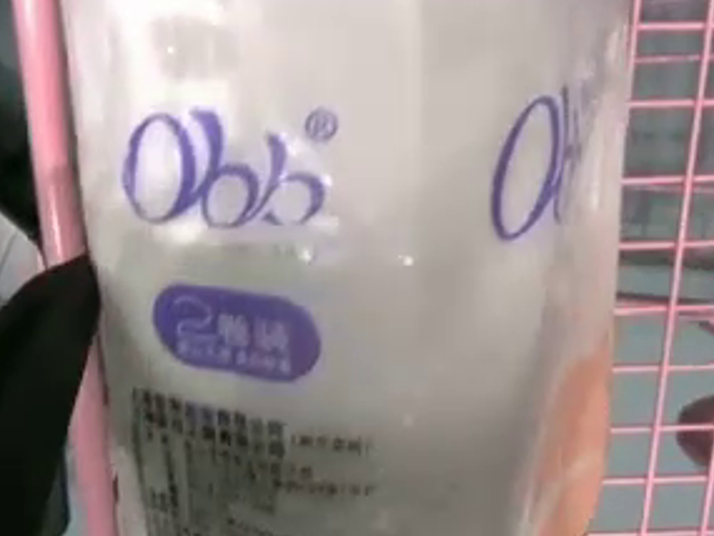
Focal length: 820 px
What distance is the spot at column 186, row 454 from the camera at? No need to be exact.
That's 5 inches.
How far back from the lens is the spot at column 251, row 529? No need to be exact.
Somewhere near 5 inches.
Estimate the camera's range to the spot at column 96, row 316. No need to be exact.
It's 5 inches away.
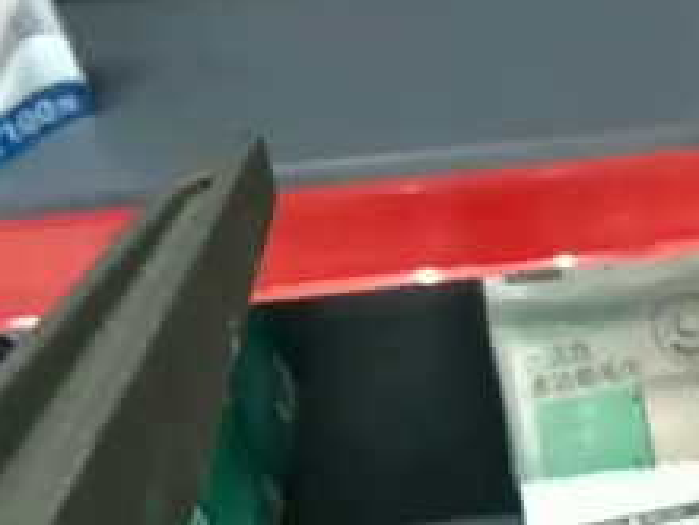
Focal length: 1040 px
What distance is the spot at column 373, row 182 from the camera at? No need to be exact.
That's 15 inches.
How far back from the lens is the spot at column 265, row 405? No need to be exact.
Somewhere near 29 inches.
Estimate the camera's range to the spot at column 39, row 246. No need to be exact.
It's 16 inches away.
